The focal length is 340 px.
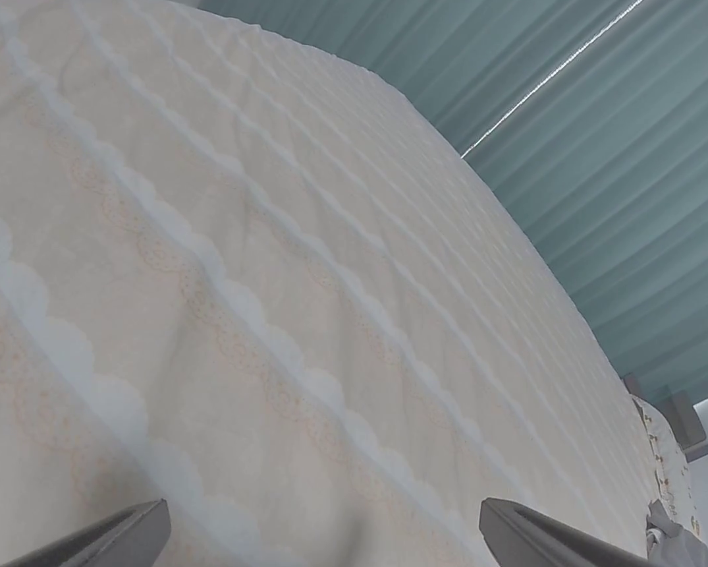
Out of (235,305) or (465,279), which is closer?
(235,305)

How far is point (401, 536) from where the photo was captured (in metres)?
0.138

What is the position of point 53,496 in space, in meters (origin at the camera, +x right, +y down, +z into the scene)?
(-0.087, 0.059, 0.064)

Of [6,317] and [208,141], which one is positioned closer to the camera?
[6,317]

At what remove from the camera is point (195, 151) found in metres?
0.209

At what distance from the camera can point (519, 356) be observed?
390mm

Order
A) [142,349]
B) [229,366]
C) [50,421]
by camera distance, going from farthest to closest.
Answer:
[229,366]
[142,349]
[50,421]

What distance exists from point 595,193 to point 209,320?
1.584 m

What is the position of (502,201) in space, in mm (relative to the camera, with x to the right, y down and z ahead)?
(638, -362, 1430)

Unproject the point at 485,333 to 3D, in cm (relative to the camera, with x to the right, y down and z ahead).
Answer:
(13.8, 4.9, 34.9)

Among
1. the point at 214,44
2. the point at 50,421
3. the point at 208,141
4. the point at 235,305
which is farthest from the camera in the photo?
the point at 214,44

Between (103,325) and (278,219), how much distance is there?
13.3 cm

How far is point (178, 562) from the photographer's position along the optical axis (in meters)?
0.077

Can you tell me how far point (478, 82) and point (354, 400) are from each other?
4.991 ft

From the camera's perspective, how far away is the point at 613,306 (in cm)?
137.2

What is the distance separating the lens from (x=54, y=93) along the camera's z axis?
15.4 cm

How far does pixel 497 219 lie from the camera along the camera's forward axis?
845mm

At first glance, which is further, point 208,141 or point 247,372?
point 208,141

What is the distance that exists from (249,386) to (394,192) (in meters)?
0.325

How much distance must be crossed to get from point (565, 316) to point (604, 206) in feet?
2.551

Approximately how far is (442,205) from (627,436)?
2.638ft

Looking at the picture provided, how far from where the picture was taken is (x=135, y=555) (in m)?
0.056

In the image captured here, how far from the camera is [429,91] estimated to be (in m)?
1.386
